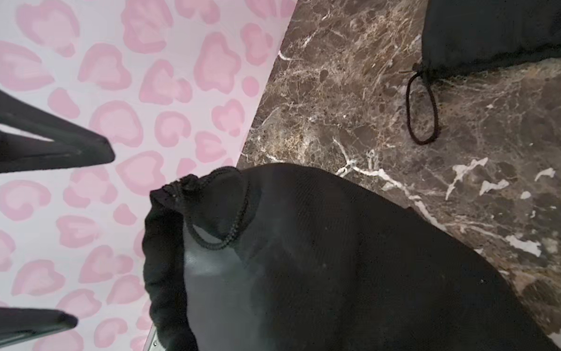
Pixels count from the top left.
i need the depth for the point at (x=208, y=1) About 54.7 centimetres.
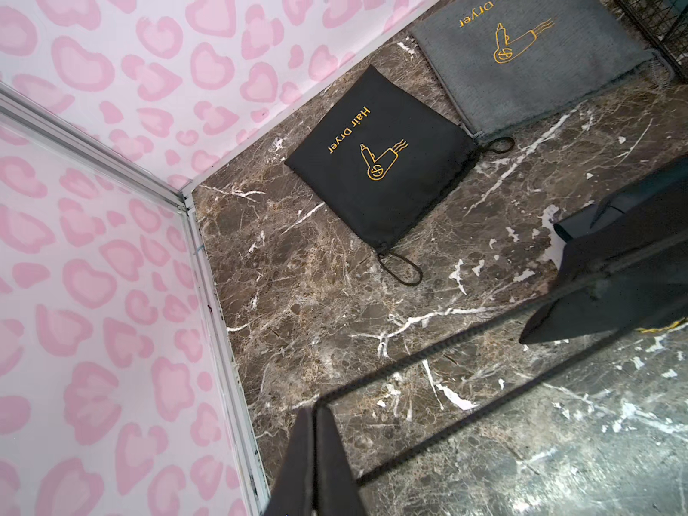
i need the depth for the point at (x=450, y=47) About 47.0 centimetres.
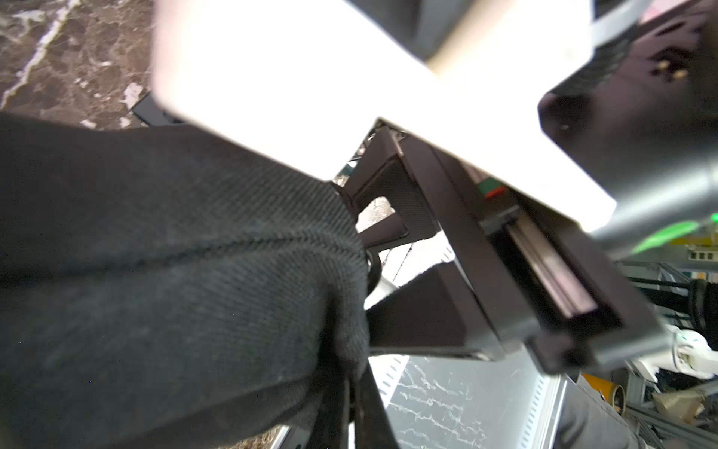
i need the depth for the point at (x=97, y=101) About 23.5 centimetres.
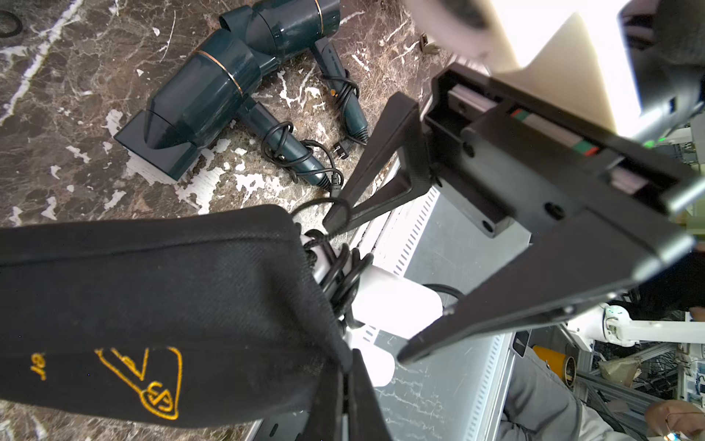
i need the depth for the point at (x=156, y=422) About 11.3 centimetres.
